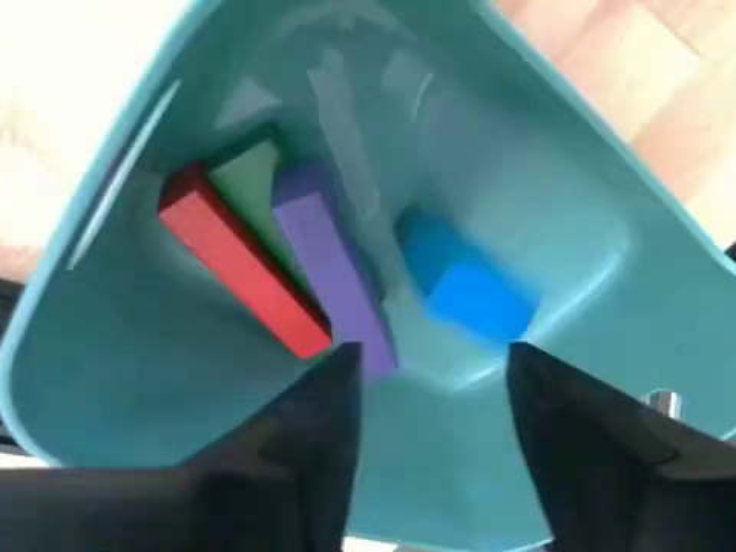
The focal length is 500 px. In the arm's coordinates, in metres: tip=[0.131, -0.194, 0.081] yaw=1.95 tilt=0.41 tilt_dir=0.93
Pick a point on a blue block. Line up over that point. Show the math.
Blue block: pixel (465, 284)
Where the gripper would land: (358, 180)
Error right in the image: about 0.037 m
Error up in the image: about -0.040 m
Image right, in the arm's axes = (cos(yaw), sin(yaw)) = (cos(1.95), sin(1.95)) = (-0.370, 0.929)
Image up, in the arm's axes = (-sin(yaw), cos(yaw)) = (-0.929, -0.370)
Move = error right * image right + error up * image up = 0.037 * (-0.370, 0.929) + (-0.040) * (-0.929, -0.370) = (0.023, 0.049) m
New position = tip + move = (0.131, -0.194) + (0.023, 0.049) = (0.154, -0.145) m
Distance to move = sqrt(0.023^2 + 0.049^2) = 0.054 m
Lined up to begin with (within 0.02 m)? 0.054 >= 0.02, so no
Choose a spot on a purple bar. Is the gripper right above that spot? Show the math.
Purple bar: pixel (335, 262)
Where the gripper would land: (358, 180)
Error right in the image: about -0.014 m
Error up in the image: about -0.011 m
Image right, in the arm's axes = (cos(yaw), sin(yaw)) = (cos(1.95), sin(1.95)) = (-0.370, 0.929)
Image up, in the arm's axes = (-sin(yaw), cos(yaw)) = (-0.929, -0.370)
Move = error right * image right + error up * image up = -0.014 * (-0.370, 0.929) + (-0.011) * (-0.929, -0.370) = (0.015, -0.009) m
New position = tip + move = (0.131, -0.194) + (0.015, -0.009) = (0.146, -0.203) m
Distance to move = sqrt(0.015^2 + (-0.009)^2) = 0.017 m
Lined up (within 0.02 m)? 0.017 < 0.02, so yes
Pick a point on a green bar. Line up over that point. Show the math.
Green bar: pixel (255, 175)
Where the gripper would land: (358, 180)
Error right in the image: about -0.034 m
Error up in the image: about 0.011 m
Image right, in the arm's axes = (cos(yaw), sin(yaw)) = (cos(1.95), sin(1.95)) = (-0.370, 0.929)
Image up, in the arm's axes = (-sin(yaw), cos(yaw)) = (-0.929, -0.370)
Move = error right * image right + error up * image up = -0.034 * (-0.370, 0.929) + 0.011 * (-0.929, -0.370) = (0.002, -0.036) m
New position = tip + move = (0.131, -0.194) + (0.002, -0.036) = (0.133, -0.230) m
Distance to move = sqrt(0.002^2 + (-0.036)^2) = 0.036 m
Lined up to begin with (within 0.02 m)? 0.036 >= 0.02, so no
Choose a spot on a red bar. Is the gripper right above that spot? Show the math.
Red bar: pixel (243, 262)
Where the gripper would land: (358, 180)
Error right in the image: about -0.042 m
Error up in the image: about -0.012 m
Image right, in the arm's axes = (cos(yaw), sin(yaw)) = (cos(1.95), sin(1.95)) = (-0.370, 0.929)
Image up, in the arm's axes = (-sin(yaw), cos(yaw)) = (-0.929, -0.370)
Move = error right * image right + error up * image up = -0.042 * (-0.370, 0.929) + (-0.012) * (-0.929, -0.370) = (0.027, -0.035) m
New position = tip + move = (0.131, -0.194) + (0.027, -0.035) = (0.158, -0.229) m
Distance to move = sqrt(0.027^2 + (-0.035)^2) = 0.044 m
Lined up (within 0.02 m)? 0.044 >= 0.02, so no
